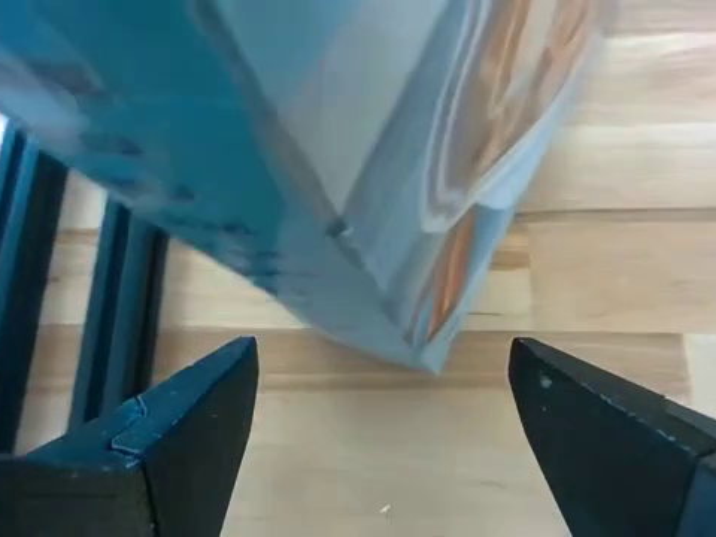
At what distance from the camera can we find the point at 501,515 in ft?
0.542

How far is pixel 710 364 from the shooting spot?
17.3cm

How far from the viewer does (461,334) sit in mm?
186

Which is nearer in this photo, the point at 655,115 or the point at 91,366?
the point at 91,366

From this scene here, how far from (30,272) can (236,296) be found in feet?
0.298

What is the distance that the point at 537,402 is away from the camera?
0.095 meters

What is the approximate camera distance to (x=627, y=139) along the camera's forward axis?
0.658 ft

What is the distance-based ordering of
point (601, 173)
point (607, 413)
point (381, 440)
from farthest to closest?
point (601, 173)
point (381, 440)
point (607, 413)

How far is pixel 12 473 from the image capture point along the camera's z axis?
0.037 metres

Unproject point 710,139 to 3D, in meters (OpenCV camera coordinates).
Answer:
(0.141, -0.052, 0.197)

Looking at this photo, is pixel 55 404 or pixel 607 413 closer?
pixel 607 413

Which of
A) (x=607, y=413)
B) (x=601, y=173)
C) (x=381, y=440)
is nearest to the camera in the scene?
(x=607, y=413)

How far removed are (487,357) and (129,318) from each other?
139 millimetres

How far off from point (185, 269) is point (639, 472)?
0.178 metres

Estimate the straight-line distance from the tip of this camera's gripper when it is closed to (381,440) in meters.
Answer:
0.080

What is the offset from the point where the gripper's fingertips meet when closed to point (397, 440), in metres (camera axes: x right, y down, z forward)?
(0.008, 0.043, 0.066)

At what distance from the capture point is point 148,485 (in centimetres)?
5.8

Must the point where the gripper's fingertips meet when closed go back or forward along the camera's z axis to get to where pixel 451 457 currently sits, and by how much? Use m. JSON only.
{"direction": "forward", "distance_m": 0.063}

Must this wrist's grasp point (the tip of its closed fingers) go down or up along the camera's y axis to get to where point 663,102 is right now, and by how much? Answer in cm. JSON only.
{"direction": "up", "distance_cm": 8.9}

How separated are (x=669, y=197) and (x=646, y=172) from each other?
13 millimetres

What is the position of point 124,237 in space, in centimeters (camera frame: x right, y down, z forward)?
(-9.8, -1.3, 19.9)

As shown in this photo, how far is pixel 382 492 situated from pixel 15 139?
219 millimetres

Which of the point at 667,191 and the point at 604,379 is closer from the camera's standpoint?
the point at 604,379

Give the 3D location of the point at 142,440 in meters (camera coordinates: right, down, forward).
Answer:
(-0.028, 0.022, 0.061)

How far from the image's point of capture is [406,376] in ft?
0.599

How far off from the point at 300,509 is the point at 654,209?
0.176 metres

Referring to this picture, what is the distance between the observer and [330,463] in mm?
176
